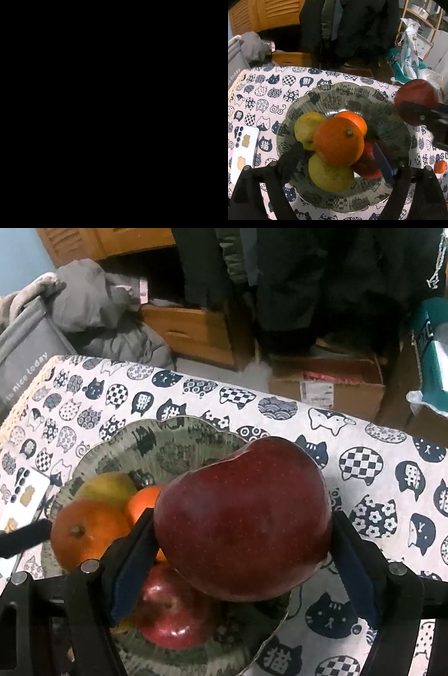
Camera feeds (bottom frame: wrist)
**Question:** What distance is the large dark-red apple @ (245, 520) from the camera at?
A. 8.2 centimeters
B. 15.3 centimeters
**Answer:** A.

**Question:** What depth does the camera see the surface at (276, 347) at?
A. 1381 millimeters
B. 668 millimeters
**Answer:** B.

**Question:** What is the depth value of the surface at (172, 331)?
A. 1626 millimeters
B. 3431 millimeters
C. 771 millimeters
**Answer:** C.

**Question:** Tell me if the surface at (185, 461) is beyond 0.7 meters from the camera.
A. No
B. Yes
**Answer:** A.

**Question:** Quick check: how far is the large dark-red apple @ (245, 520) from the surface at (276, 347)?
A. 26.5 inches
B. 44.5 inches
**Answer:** A.

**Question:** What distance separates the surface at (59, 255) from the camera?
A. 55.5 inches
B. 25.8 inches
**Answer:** B.

